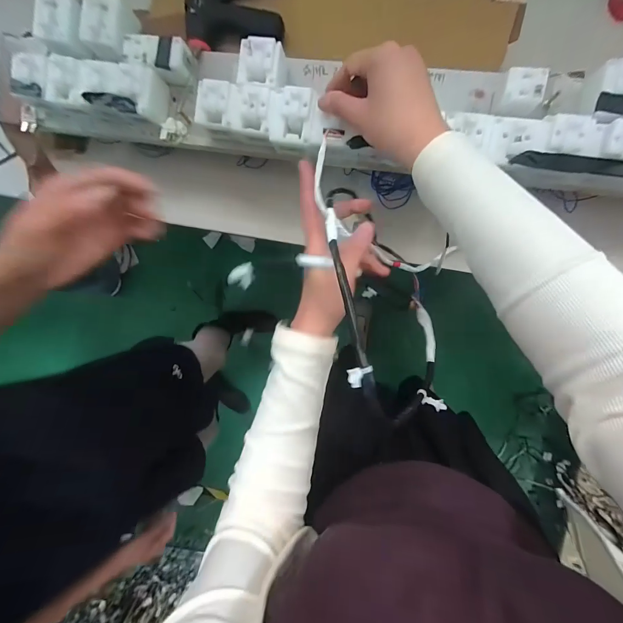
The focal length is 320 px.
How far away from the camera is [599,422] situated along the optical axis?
0.670ft

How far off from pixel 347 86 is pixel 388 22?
23.8 cm

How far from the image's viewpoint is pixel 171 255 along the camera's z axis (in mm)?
1576

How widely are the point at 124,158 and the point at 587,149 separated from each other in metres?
0.603

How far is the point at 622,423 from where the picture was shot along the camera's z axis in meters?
0.192

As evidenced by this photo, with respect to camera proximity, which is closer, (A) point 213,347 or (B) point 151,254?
(A) point 213,347

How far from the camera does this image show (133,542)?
0.606 meters

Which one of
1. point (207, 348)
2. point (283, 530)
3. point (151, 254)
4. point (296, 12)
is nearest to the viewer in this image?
point (283, 530)

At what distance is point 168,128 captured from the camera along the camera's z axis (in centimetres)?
39.4

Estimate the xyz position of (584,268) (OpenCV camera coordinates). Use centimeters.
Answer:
(18.8, -2.9, 21.7)

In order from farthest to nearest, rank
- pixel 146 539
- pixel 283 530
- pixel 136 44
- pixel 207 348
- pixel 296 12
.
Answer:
pixel 207 348 → pixel 146 539 → pixel 296 12 → pixel 136 44 → pixel 283 530

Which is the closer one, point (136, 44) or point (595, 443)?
point (595, 443)

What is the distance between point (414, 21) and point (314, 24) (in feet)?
0.463

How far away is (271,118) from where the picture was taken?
34.7 centimetres

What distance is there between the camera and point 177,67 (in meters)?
0.364

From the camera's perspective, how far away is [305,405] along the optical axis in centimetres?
33.4

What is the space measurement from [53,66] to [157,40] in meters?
0.130

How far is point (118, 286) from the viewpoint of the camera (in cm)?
151.1

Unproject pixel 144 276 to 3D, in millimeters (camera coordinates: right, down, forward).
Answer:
(-814, -170, 1536)

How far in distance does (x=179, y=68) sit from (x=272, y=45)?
0.379ft

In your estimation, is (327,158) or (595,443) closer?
(595,443)

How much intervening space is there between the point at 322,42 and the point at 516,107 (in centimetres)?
31.3

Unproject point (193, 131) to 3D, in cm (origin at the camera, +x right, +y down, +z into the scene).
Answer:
(-15.1, -23.0, 40.3)
